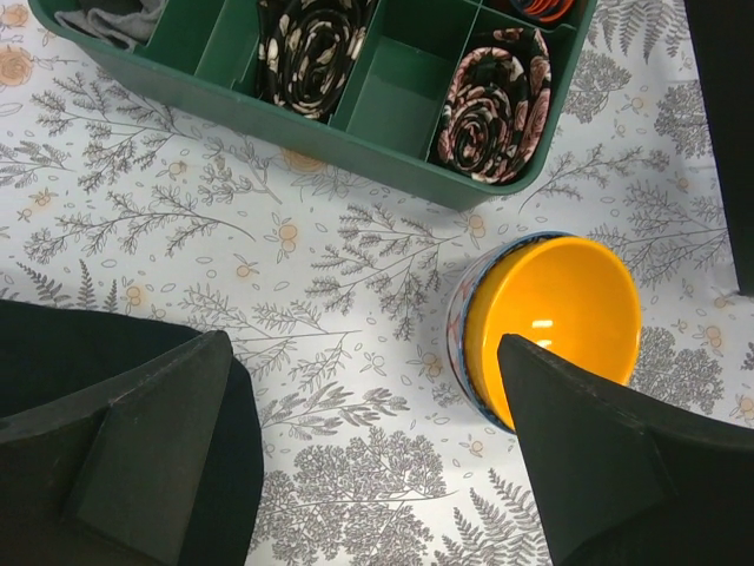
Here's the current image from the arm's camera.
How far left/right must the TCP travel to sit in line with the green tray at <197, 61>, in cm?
12.4 centimetres to the left, more or less.
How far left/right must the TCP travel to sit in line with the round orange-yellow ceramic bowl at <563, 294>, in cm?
11.9 centimetres to the right, more or less.
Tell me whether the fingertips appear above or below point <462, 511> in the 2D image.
The fingertips appear above point <462, 511> in the 2D image.
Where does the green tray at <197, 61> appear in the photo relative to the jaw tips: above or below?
In the photo, the green tray at <197, 61> is above the jaw tips.
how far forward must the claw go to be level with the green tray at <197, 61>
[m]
The green tray at <197, 61> is 0.257 metres ahead.
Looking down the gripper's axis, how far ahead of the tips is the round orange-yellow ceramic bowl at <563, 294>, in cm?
Something like 9.4 centimetres.
